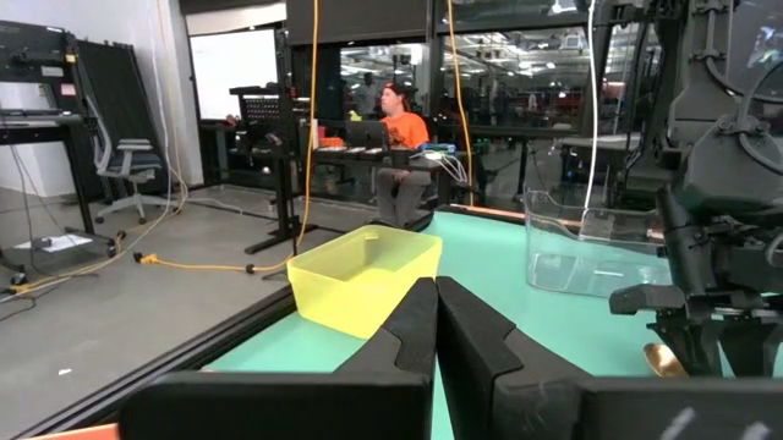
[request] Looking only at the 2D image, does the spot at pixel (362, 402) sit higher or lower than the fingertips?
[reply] lower
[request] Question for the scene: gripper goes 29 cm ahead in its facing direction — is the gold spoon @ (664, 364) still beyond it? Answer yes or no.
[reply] no
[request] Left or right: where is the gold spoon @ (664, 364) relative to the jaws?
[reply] right
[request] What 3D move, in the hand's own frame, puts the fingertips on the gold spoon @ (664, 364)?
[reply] right: 24.2 cm / down: 19.4 cm / forward: 20.5 cm
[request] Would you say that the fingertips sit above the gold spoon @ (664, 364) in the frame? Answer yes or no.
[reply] yes
